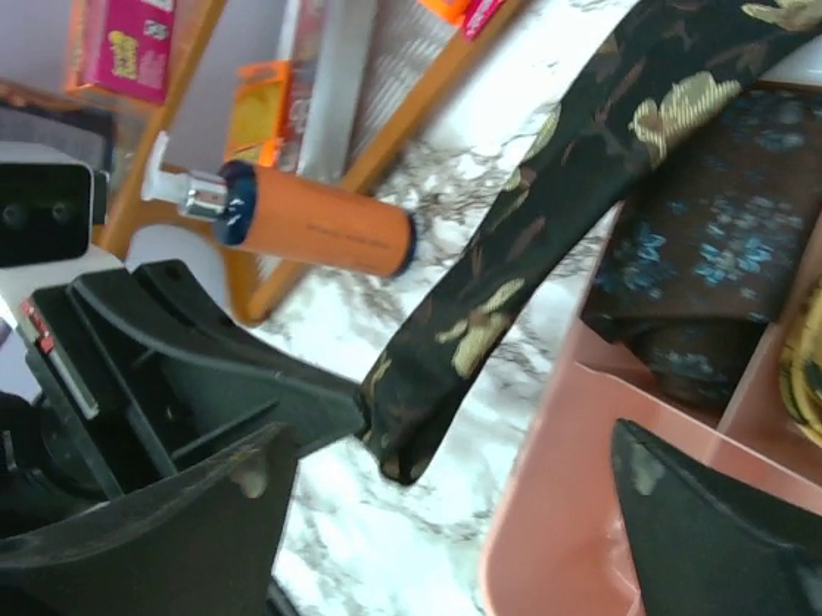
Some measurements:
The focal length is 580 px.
From the camera's view, the hand is located, with respect to the pink tray seen at (557, 575), on the left.
The orange bottle seen at (262, 210) is the target; the vertical direction the pink tray seen at (557, 575) needs to travel in the image is up.
As seen in the photo, from the orange bottle seen at (262, 210) the gripper is off to the right.
